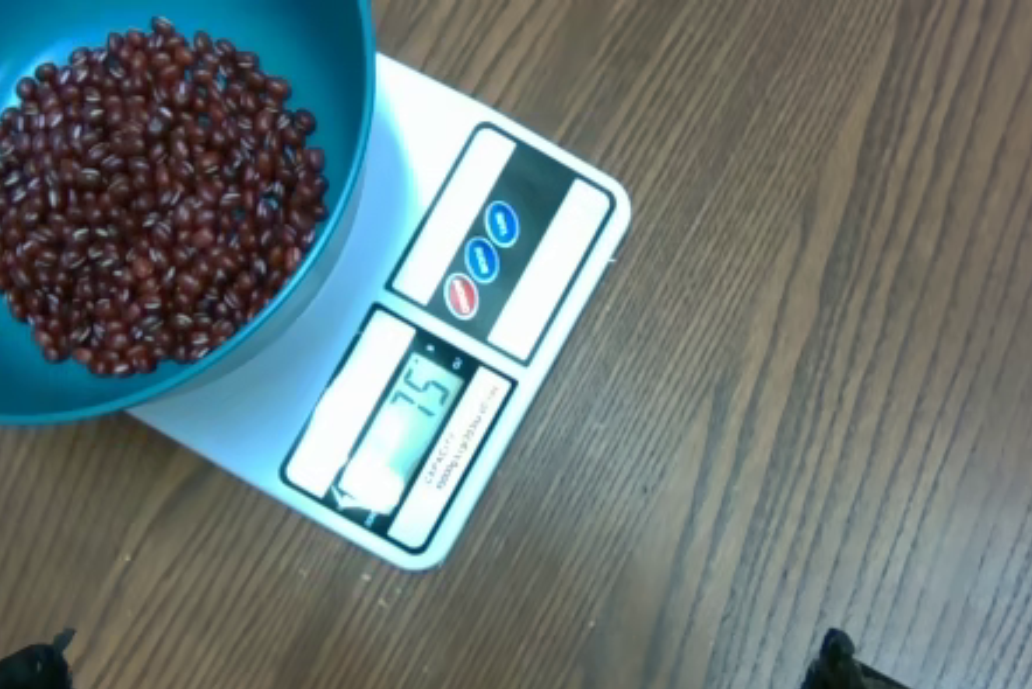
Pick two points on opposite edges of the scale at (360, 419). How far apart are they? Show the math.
True size ≈ 15.1 cm
Edges: (281, 499), (500, 115)
Size in the image = √((500 − 281)² + (499 − 115)²) = 442 px
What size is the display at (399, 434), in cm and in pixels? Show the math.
True size ≈ 5.5 cm
Edges: (358, 508), (439, 366)
Size in the image = √((439 − 358)² + (508 − 366)²) = 163 px
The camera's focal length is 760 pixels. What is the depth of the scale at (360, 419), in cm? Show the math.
Distance from the camera = focal length × true size ÷ size in the image = 760 × 15.1 ÷ 442 = 26.0 cm
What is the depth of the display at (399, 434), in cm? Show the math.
Distance from the camera = focal length × true size ÷ size in the image = 760 × 5.5 ÷ 163 = 25.6 cm
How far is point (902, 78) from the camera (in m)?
0.277
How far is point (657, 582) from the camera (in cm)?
26.3
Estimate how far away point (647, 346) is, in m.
0.272
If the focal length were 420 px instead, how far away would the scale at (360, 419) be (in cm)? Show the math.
Distance from the camera = focal length × true size ÷ size in the image = 420 × 15.1 ÷ 442 = 14.3 cm
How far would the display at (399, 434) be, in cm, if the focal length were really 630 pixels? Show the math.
Distance from the camera = focal length × true size ÷ size in the image = 630 × 5.5 ÷ 163 = 21.3 cm
